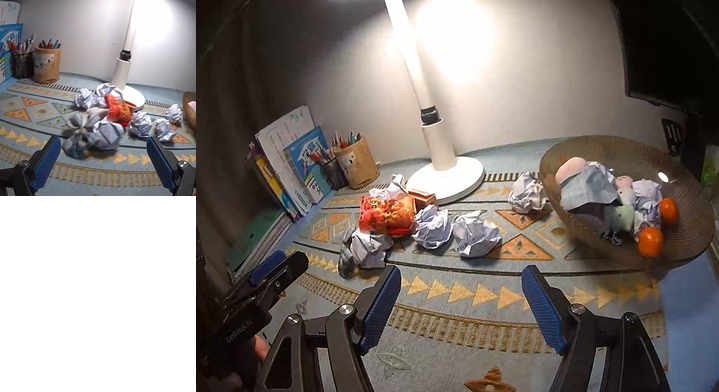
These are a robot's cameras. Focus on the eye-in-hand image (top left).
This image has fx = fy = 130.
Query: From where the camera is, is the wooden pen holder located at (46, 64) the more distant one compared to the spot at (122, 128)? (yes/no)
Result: yes
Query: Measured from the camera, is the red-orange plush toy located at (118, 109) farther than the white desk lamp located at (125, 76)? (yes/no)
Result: no
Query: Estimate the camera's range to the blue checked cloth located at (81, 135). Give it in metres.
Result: approximately 0.20 m
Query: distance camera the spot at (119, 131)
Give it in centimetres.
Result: approximately 20 cm
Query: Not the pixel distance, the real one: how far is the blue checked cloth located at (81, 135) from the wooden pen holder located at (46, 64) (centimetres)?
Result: approximately 28 cm
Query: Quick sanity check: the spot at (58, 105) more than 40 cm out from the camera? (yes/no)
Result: no
